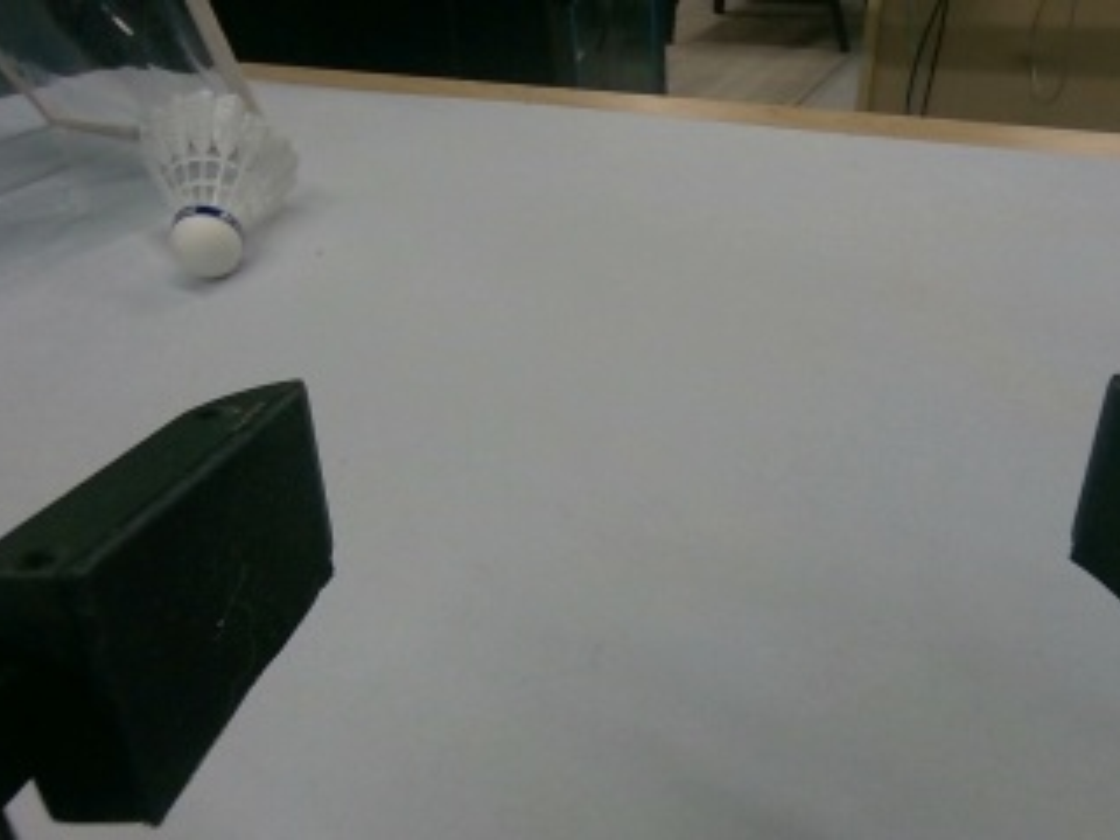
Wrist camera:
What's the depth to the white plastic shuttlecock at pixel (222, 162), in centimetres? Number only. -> 32.6
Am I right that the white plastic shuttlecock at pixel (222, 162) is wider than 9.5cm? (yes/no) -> no
